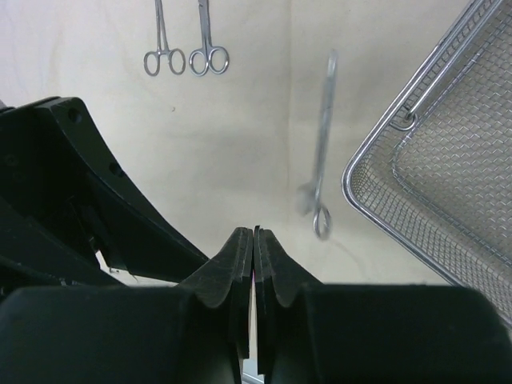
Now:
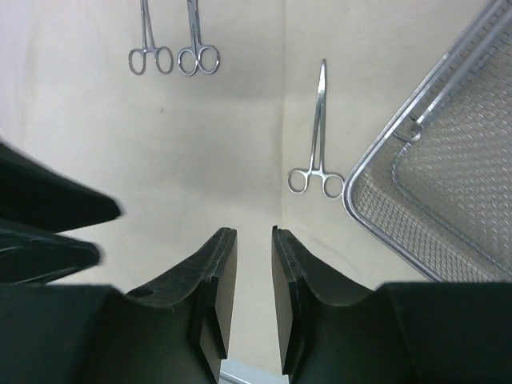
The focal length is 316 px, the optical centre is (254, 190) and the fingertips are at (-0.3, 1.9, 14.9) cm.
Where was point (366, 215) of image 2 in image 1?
[365, 203]
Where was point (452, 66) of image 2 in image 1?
[443, 57]
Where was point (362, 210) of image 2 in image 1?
[362, 199]
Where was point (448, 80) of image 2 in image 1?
[440, 71]
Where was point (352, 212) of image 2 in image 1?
[351, 199]
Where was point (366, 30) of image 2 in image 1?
[366, 28]
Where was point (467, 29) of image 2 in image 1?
[456, 22]
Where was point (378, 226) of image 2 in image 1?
[377, 213]
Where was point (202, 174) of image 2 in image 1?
[212, 169]
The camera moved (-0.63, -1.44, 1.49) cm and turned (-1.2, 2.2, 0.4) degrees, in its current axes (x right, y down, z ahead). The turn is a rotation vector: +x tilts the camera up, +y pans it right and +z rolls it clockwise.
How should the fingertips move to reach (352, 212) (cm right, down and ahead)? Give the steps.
Same point in image 1: (351, 199)
Lens distortion: small
Without the rotation = (351, 199) rotated by (1.2, -2.2, -0.4) degrees = (338, 192)
Disparity in y = 192 - 212 = -20 px
Pixels from centre = 192 - 190 = 2 px
Depth = (focal length * move down - pixels from centre * move ahead) / disparity = (316 * (-1.44) - 2 * 1.49) / (-20) = (-455.04 - 2.98) / (-20) = -458.02 / (-20) = 22.9 cm
Right of the camera = (x - centre x) * depth / focal length = (352 - 254) * 22.9 / 316 = 7.1 cm
Down from the camera = (y - centre y) * depth / focal length = (212 - 190) * 22.9 / 316 = 1.6 cm
From the fingertips = (right, down, depth) - fingertips = (7.1, 1.6, 22.9) - (-0.3, 1.9, 14.9) = (7.4, -0.3, 8.0) cm
Between the fingers? no
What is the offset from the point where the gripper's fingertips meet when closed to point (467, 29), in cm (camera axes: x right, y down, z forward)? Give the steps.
Same point in image 1: (456, 22)
Lens distortion: small
Without the rotation = (456, 22) rotated by (1.2, -2.2, -0.4) degrees = (440, 16)
Disparity in x = 440 - 467 = -27 px
Pixels from centre = 440 - 254 = 186 px
Depth = (focal length * move right - pixels from centre * move ahead) / disparity = (316 * (-0.63) - 186 * 1.49) / (-27) = (-199.08 - 277.14) / (-27) = -476.22 / (-27) = 17.6 cm
Right of the camera ≈ 12.1 cm
Down from the camera ≈ -9.1 cm
From the fingertips = (right, down, depth) - fingertips = (12.1, -9.1, 17.6) - (-0.3, 1.9, 14.9) = (12.4, -11.0, 2.7) cm
Between the fingers? no
